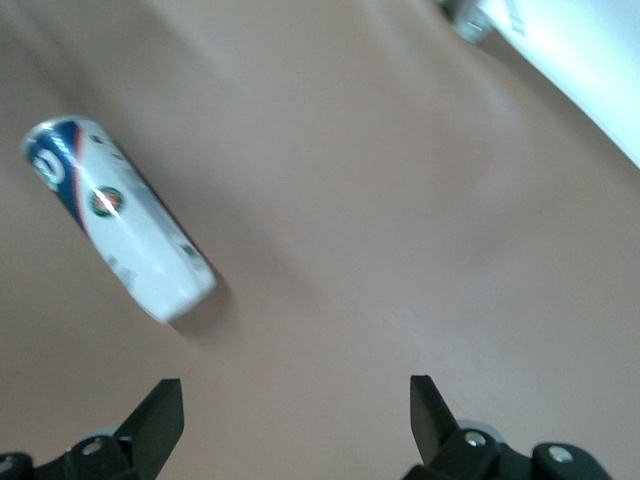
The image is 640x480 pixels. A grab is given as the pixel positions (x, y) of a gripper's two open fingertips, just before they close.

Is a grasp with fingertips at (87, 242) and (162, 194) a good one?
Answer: Yes

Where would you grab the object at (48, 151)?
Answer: [[89, 247], [161, 191]]

